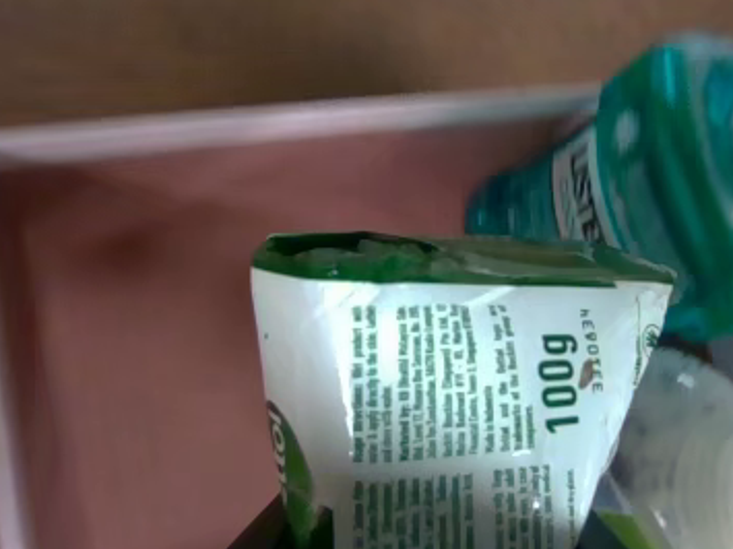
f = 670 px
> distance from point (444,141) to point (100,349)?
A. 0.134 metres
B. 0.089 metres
A.
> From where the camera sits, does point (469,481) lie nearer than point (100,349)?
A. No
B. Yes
B.
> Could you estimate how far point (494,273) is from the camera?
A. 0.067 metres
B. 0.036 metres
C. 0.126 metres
A.
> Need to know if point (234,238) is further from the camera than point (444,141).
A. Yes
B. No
A.
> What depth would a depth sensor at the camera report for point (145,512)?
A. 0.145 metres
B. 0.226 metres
B.
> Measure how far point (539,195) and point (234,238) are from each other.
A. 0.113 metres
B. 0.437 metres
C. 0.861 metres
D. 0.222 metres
A.
